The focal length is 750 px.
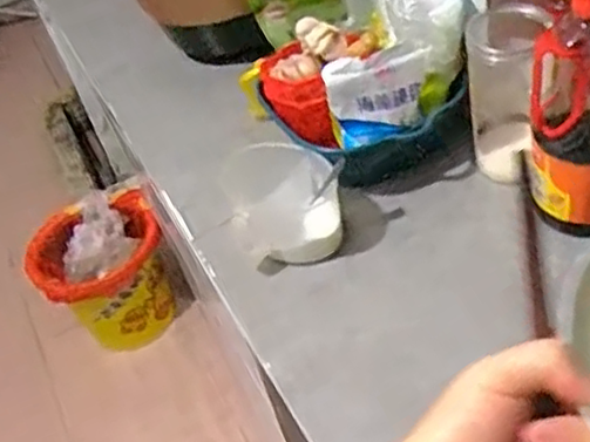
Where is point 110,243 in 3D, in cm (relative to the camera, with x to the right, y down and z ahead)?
(-36.7, 4.2, 157.8)

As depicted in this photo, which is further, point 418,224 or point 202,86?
point 202,86

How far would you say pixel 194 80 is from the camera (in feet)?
3.183

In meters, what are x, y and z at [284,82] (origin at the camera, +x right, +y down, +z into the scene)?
(-0.011, -0.144, 0.780)

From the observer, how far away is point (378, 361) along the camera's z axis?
2.202ft

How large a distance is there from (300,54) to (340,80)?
0.356 ft

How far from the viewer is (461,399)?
330 millimetres

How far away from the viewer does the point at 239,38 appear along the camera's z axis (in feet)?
3.195

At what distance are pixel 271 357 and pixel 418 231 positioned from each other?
0.191 meters

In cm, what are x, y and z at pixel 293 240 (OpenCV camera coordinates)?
(0.0, 1.9, 73.7)

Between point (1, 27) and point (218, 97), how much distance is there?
5.856 ft

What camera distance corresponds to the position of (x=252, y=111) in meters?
0.925

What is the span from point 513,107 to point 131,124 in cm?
50.2

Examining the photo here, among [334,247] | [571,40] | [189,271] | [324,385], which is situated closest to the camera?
[571,40]

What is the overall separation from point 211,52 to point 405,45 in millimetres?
374

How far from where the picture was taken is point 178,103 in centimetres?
98.7

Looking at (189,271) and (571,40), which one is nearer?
(571,40)

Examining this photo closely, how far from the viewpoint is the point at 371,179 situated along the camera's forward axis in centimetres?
78.6

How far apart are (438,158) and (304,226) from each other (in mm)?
172

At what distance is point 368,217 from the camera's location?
31.13 inches

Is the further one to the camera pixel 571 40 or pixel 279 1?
pixel 279 1

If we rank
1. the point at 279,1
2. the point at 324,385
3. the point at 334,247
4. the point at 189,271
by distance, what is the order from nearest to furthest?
the point at 324,385 < the point at 334,247 < the point at 279,1 < the point at 189,271

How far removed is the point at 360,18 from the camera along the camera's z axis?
0.808 m
